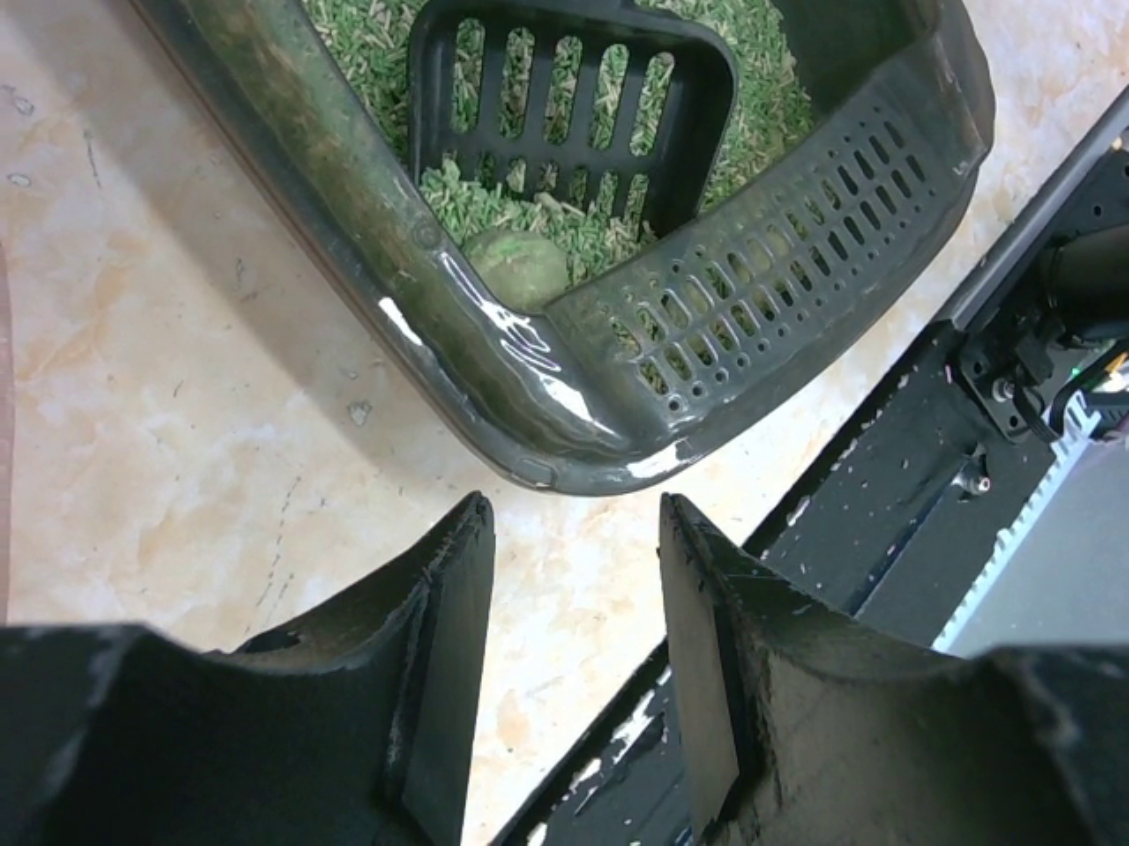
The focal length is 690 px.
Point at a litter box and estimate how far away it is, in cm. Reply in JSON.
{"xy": [597, 395], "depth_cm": 20.9}
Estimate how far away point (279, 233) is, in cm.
25.0
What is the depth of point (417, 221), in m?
0.183
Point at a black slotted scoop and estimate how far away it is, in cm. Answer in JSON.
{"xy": [538, 124], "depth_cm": 22.9}
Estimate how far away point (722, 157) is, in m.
0.280
